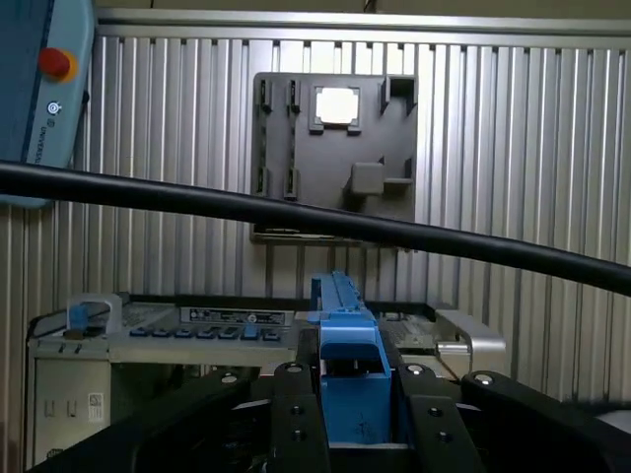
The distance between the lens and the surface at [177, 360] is 33.1cm.
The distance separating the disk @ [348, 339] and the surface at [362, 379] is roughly 1.3cm.
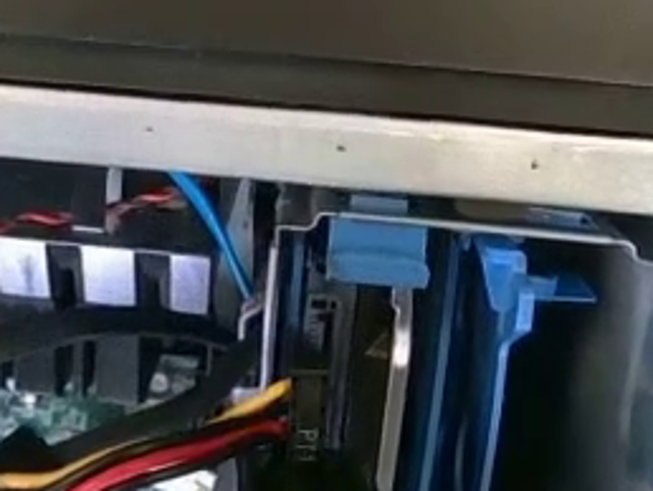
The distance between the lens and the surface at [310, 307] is 17.4cm.
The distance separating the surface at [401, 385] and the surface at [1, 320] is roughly 10.9cm.
